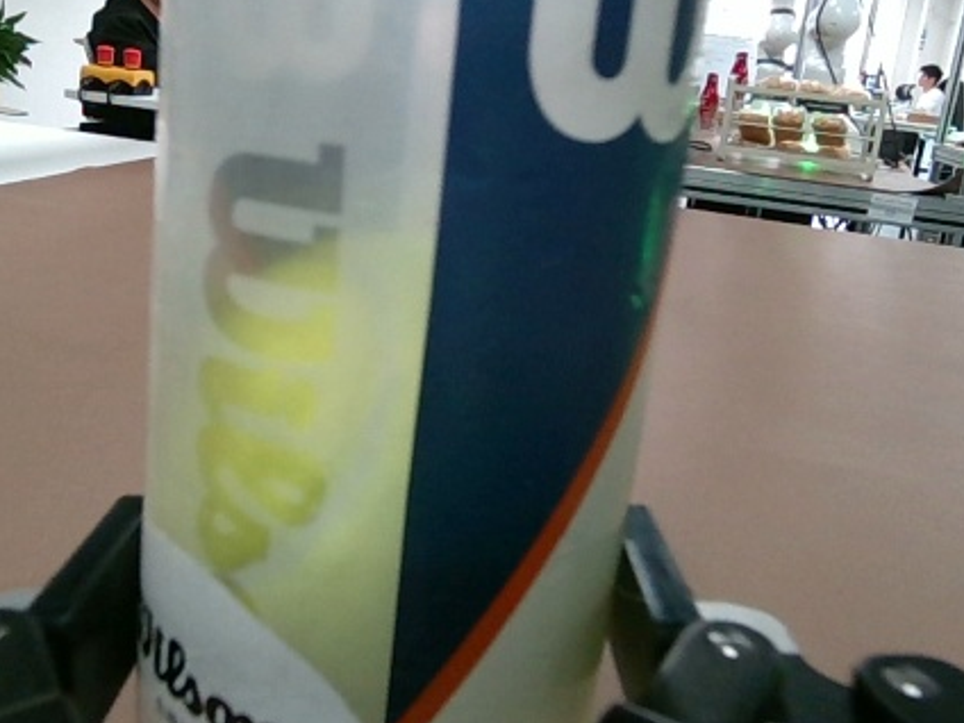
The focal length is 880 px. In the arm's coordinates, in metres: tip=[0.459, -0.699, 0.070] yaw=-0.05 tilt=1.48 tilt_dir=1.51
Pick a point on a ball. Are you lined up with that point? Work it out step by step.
Ball: pixel (273, 403)
Spot straight below the gripper: below the image
Error right in the image ≈ -0.014 m
Error up in the image ≈ -0.054 m, after correcting for the viewing angle (in raw pixels, the point is above the landing spot)
Image right, in the arm's axes = (cos(yaw), sin(yaw)) = (cos(-0.05), sin(-0.05)) = (0.999, -0.050)
Image up, in the arm's axes = (-sin(yaw), cos(yaw)) = (0.050, 0.999)
Move = error right · image right + error up · image up = -0.014 · (0.999, -0.050) + (-0.054) · (0.050, 0.999) = (-0.017, -0.053) m
Target = tip + move = (0.459, -0.699) + (-0.017, -0.053) = (0.442, -0.752) m
Length of the move = √((-0.017)² + (-0.053)²) = 0.056 m
Lined up (within 0.02 m)? 0.056 ≥ 0.02, so no
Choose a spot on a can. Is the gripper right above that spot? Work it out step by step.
Can: pixel (408, 223)
Spot straight below the gripper: below the image
Error right in the image ≈ 0.000 m
Error up in the image ≈ -0.055 m, after correcting for the viewing angle (in raw pixels, the point is above the landing spot)
Image right, in the arm's axes = (cos(yaw), sin(yaw)) = (cos(-0.05), sin(-0.05)) = (0.999, -0.050)
Image up, in the arm's axes = (-sin(yaw), cos(yaw)) = (0.050, 0.999)
Move = error right · image right + error up · image up = 0.000 · (0.999, -0.050) + (-0.055) · (0.050, 0.999) = (-0.003, -0.055) m
Target = tip + move = (0.459, -0.699) + (-0.003, -0.055) = (0.456, -0.754) m
Length of the move = √((-0.003)² + (-0.055)²) = 0.055 m
Lined up (within 0.02 m)? 0.055 ≥ 0.02, so no
